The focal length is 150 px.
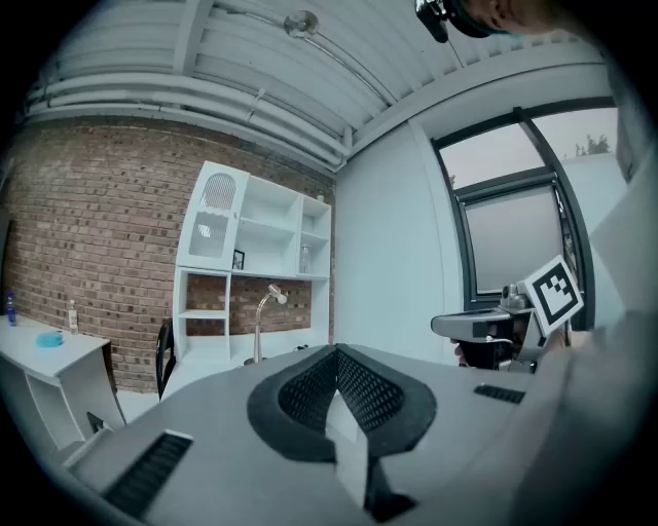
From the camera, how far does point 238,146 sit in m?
1.081

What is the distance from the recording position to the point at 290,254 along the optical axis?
1.088 meters

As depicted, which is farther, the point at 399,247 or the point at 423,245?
the point at 399,247

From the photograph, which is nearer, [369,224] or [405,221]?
[405,221]

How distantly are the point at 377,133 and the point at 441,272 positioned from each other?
1.427 metres

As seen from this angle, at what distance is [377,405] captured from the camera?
6.1cm

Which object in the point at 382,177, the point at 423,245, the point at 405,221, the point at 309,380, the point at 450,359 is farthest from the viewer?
the point at 382,177

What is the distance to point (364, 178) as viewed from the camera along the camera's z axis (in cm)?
143.5

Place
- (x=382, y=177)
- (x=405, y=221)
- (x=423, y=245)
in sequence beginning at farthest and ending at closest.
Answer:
(x=382, y=177), (x=405, y=221), (x=423, y=245)

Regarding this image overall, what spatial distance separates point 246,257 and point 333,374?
1134 mm

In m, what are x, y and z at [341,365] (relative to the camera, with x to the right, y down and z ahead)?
(0.007, 0.068, 0.095)

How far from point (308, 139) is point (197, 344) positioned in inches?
76.16

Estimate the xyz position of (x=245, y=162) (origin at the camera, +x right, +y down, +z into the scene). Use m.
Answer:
(-0.765, -0.913, 1.122)

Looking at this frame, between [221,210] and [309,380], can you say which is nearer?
[309,380]

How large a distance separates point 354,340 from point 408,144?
1814 millimetres

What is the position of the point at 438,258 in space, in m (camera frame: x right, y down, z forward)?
(0.671, -0.046, 0.865)

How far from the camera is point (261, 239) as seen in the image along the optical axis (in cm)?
112.2

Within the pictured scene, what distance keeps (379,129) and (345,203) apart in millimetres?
837

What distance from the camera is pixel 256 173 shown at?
1188 millimetres

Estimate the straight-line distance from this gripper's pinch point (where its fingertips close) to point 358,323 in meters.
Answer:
1.291

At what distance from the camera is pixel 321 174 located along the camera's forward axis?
5.523 ft

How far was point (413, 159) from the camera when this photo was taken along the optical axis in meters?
1.036

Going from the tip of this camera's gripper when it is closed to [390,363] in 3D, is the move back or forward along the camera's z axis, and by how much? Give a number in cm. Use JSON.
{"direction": "back", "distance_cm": 3.4}

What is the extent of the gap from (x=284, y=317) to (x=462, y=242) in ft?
4.891

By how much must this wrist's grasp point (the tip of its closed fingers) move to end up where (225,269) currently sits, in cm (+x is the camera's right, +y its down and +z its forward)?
(-57.3, -3.2, 62.5)

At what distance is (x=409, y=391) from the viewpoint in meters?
0.048

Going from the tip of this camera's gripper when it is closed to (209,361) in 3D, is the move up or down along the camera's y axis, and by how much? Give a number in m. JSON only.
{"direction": "down", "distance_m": 0.451}
